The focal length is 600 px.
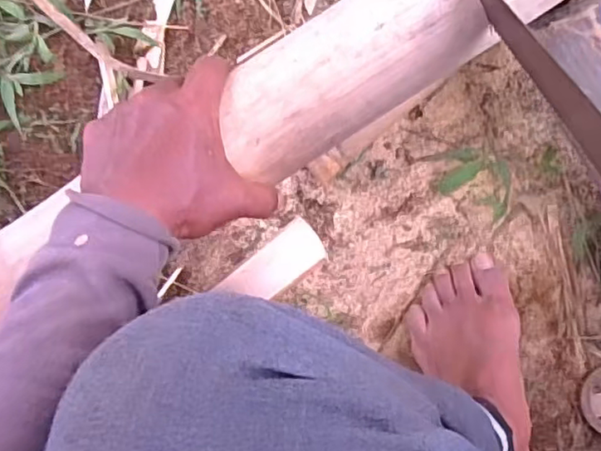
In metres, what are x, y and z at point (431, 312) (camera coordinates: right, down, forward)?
(0.125, 0.083, 0.561)

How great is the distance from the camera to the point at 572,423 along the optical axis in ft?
1.806

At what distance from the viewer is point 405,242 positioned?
58.0 centimetres

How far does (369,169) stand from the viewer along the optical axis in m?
0.588

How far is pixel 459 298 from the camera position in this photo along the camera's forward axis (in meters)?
0.548

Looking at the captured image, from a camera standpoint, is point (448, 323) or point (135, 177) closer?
point (135, 177)

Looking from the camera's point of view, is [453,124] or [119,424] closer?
[119,424]

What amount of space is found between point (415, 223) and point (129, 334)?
373 mm

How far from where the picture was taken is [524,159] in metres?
0.570

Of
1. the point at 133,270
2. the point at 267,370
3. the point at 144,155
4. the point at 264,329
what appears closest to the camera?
the point at 267,370

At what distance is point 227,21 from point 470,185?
29.8 centimetres

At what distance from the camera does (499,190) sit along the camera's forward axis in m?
0.574

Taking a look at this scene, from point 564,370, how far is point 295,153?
34.6cm

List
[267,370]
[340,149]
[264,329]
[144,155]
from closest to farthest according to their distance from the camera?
[267,370], [264,329], [144,155], [340,149]

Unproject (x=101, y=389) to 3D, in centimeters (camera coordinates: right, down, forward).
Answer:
(-7.3, 6.1, 22.8)

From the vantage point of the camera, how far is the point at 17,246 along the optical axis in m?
0.429

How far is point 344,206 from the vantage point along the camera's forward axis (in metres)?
0.593

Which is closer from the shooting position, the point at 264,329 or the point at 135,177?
the point at 264,329

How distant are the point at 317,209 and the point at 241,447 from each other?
0.393 metres

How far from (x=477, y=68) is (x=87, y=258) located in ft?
1.373

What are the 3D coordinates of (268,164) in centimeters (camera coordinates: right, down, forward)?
(-2.1, -4.2, 41.3)

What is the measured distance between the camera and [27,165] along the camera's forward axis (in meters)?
0.622

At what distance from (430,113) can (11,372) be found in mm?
431
